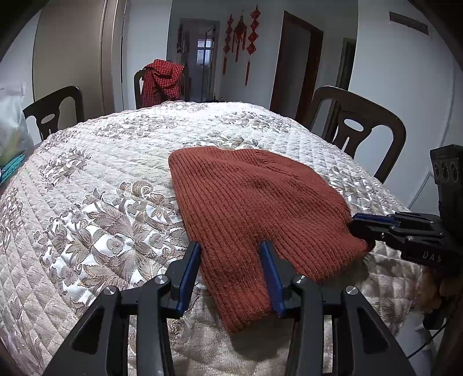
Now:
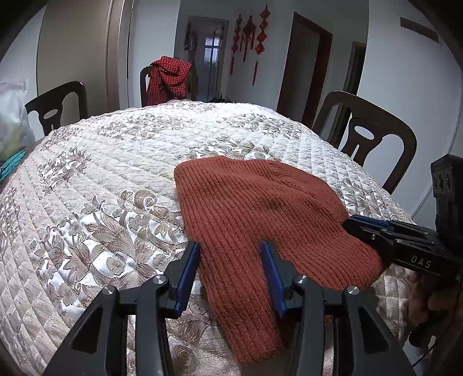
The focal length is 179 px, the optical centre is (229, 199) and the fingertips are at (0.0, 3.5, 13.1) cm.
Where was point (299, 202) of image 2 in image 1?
[282, 182]
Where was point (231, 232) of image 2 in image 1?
[220, 205]
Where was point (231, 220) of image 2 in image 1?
[219, 195]
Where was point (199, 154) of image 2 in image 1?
[192, 147]
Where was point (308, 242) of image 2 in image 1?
[292, 216]
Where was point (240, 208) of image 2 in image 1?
[228, 186]
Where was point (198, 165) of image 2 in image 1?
[190, 152]
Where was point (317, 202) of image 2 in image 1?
[301, 182]
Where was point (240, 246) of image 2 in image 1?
[228, 216]
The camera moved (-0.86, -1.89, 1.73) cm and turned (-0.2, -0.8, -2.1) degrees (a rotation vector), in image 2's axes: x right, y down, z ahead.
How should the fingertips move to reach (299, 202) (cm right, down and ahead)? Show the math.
In image 1: (282, 182)
Lens distortion: small
Without the rotation = (282, 182) rotated by (0.2, 0.8, 2.1) degrees = (285, 183)
Disparity in y = 183 - 202 = -19 px
Pixels from centre = 183 - 199 = -16 px
Depth = (focal length × move down - pixels from centre × move ahead) / disparity = (179 × (-1.89) - (-16) × 1.73) / (-19) = (-338.31 - (-27.68)) / (-19) = -310.63 / (-19) = 16.3 cm
Right of the camera ≈ 6.7 cm
Down from the camera ≈ 0.3 cm
Offset = (right, down, depth) - fingertips = (6.7, 0.3, 16.3) - (0.0, 3.5, 13.1) = (6.7, -3.2, 3.2) cm
Between the fingers? no
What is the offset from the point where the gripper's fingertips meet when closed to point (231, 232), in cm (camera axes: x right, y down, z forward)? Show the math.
In image 1: (220, 205)
Lens distortion: small
Without the rotation = (220, 205) rotated by (0.2, 0.8, 2.1) degrees = (222, 204)
Disparity in y = 204 - 232 = -28 px
Pixels from centre = 204 - 199 = 5 px
Depth = (focal length × move down - pixels from centre × move ahead) / disparity = (179 × (-1.89) - 5 × 1.73) / (-28) = (-338.31 - 8.65) / (-28) = -346.96 / (-28) = 12.4 cm
Right of the camera = (x - centre x) × depth / focal length = (231 - 229) × 12.4 / 179 = 0.1 cm
Down from the camera = (y - centre y) × depth / focal length = (232 - 199) × 12.4 / 179 = 2.3 cm
Offset = (right, down, depth) - fingertips = (0.1, 2.3, 12.4) - (0.0, 3.5, 13.1) = (0.1, -1.2, -0.7) cm
Between the fingers? maybe
